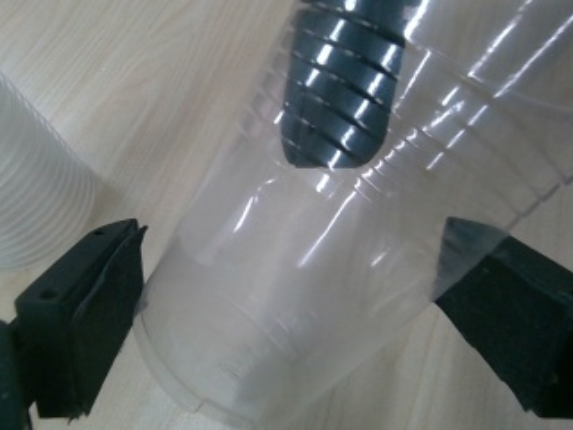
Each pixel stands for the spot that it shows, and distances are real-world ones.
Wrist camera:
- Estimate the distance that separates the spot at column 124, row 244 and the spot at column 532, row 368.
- ~3.3 inches
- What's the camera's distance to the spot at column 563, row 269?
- ~3.0 inches
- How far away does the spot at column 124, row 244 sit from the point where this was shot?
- ~3.3 inches
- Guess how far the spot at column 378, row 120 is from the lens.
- ~3.9 inches
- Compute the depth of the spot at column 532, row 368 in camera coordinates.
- ~2.9 inches
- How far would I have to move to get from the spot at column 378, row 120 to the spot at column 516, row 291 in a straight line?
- ~1.9 inches
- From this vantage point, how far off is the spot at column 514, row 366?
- ~3.0 inches
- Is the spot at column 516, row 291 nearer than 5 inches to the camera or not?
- yep
